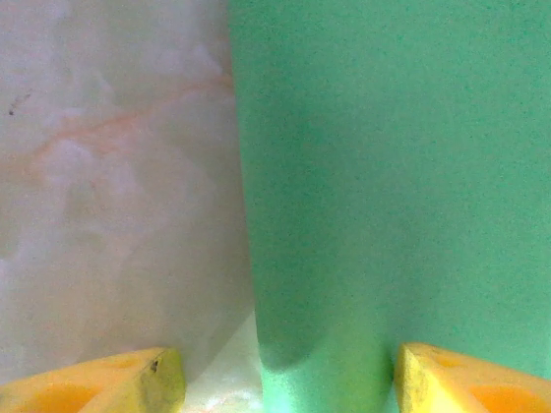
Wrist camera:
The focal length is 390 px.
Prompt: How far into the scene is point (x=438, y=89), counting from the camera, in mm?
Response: Approximately 85mm.

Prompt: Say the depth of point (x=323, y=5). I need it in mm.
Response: Approximately 75mm.

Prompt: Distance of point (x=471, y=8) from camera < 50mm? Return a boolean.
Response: False

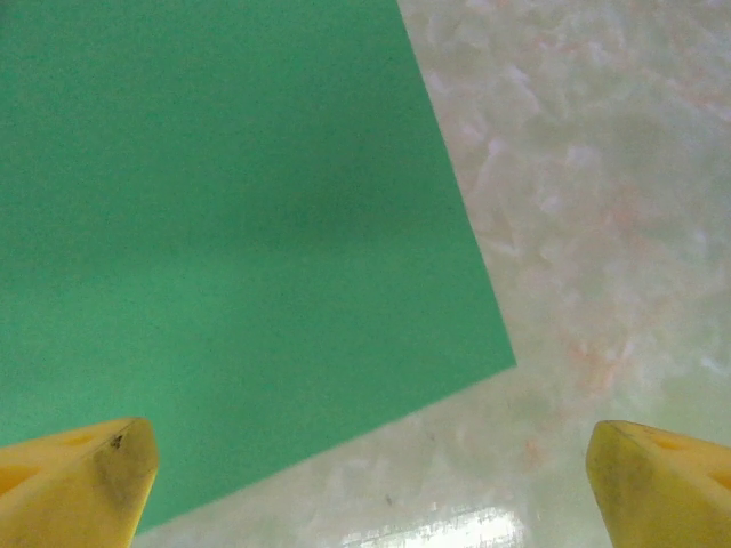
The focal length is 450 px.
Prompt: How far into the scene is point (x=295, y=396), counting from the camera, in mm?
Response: Approximately 172mm.

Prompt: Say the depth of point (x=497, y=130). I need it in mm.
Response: Approximately 198mm.

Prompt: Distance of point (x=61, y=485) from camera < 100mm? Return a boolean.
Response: True

